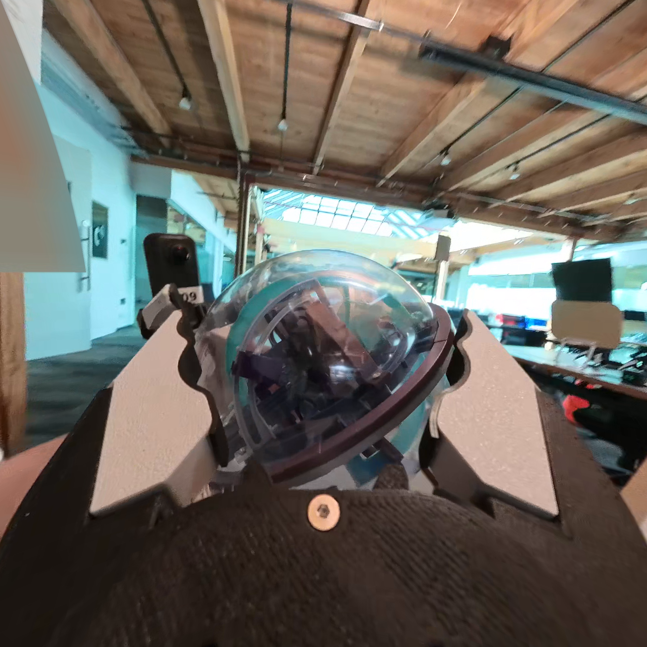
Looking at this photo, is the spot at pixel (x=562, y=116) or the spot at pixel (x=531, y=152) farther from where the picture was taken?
the spot at pixel (x=531, y=152)
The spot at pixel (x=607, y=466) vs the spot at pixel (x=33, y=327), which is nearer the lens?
the spot at pixel (x=607, y=466)
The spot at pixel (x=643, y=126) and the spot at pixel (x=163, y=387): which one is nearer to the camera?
the spot at pixel (x=163, y=387)
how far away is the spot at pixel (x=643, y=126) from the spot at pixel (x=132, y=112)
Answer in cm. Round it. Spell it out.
six hundred eighty-three centimetres
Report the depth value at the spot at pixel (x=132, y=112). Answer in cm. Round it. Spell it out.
four hundred nine centimetres
